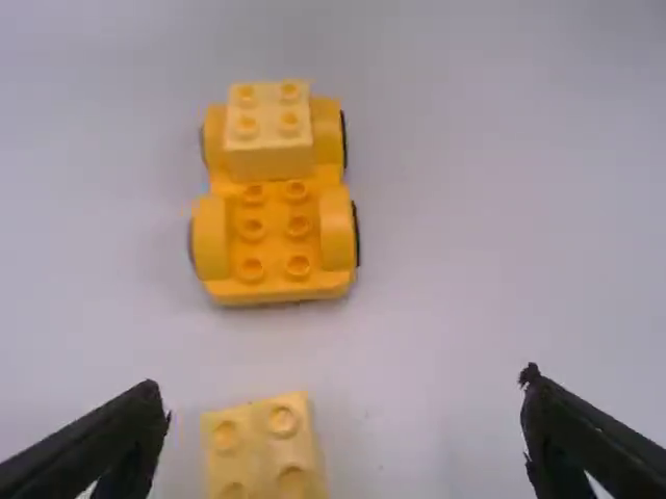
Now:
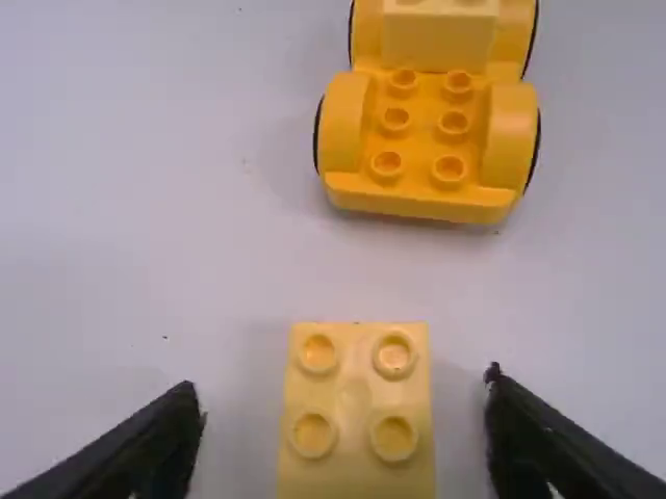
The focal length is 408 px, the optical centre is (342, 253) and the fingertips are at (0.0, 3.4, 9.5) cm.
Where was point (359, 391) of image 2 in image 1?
[261, 455]
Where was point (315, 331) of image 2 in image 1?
[220, 418]
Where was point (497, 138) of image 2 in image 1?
[326, 237]
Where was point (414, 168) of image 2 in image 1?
[273, 267]
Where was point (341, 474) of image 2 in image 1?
out of view
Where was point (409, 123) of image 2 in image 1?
[263, 229]
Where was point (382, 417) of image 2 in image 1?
[281, 469]
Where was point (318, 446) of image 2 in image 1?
out of view
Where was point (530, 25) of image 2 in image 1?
[340, 135]
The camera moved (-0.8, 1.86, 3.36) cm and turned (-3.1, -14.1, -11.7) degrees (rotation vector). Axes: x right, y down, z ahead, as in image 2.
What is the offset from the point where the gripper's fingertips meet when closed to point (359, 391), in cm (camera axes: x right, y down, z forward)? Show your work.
In image 1: (261, 455)
Lens distortion: small
With the camera's turn undone = (261, 455) rotated by (3.1, 14.1, 11.7) degrees = (328, 414)
Parallax in x = 328 - 359 = -31 px
Pixels from centre = 328 - 342 = -14 px
Depth = (focal length · move right - pixels from centre · move ahead) / parallax = (408 · (-0.8) - (-14) · 3.36) / (-31) = (-326.4 - (-47.04)) / (-31) = -279.36 / (-31) = 9.0 cm
Right of the camera = (x - centre x) · depth / focal length = (359 - 342) · 9.0 / 408 = 0.4 cm
Down from the camera = (y - centre y) · depth / focal length = (391 - 253) · 9.0 / 408 = 3.0 cm
From the fingertips = (right, down, depth) - fingertips = (0.4, 3.0, 9.0) - (0.0, 3.4, 9.5) = (0.4, -0.4, -0.5) cm
Between the fingers? yes
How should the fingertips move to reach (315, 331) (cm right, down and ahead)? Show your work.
In image 1: (220, 418)
Lens distortion: small
With the camera's turn undone = (220, 418) rotated by (3.1, 14.1, 11.7) degrees = (298, 369)
Parallax in y = 369 - 331 = 38 px
Pixels from centre = 369 - 253 = 116 px
Depth = (focal length · move down - pixels from centre · move ahead) / parallax = (408 · 1.86 - 116 · 3.36) / 38 = (758.88 - 389.76) / 38 = 369.12 / 38 = 9.7 cm
Right of the camera = (x - centre x) · depth / focal length = (315 - 342) · 9.7 / 408 = -0.6 cm
Down from the camera = (y - centre y) · depth / focal length = (331 - 253) · 9.7 / 408 = 1.9 cm
From the fingertips = (right, down, depth) - fingertips = (-0.6, 1.9, 9.7) - (0.0, 3.4, 9.5) = (-0.6, -1.5, 0.2) cm
Between the fingers? maybe
